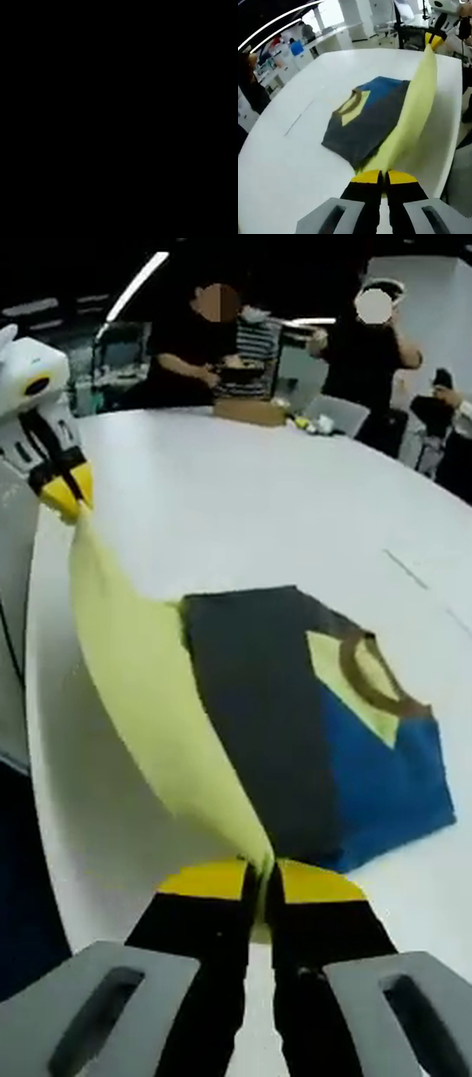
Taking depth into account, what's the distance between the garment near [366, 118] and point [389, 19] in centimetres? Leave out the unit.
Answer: 450.5
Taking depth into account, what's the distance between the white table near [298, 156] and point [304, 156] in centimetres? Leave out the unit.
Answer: 3.5
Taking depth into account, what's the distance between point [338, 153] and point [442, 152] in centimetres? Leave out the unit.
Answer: 26.8
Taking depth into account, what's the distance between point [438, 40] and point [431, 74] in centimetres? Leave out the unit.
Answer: 14.0
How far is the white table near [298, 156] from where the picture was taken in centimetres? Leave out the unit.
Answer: 38.5
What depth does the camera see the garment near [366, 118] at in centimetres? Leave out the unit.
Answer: 35.6
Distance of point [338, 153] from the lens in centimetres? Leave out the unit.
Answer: 32.4
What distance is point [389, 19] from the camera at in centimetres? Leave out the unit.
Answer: 309.4
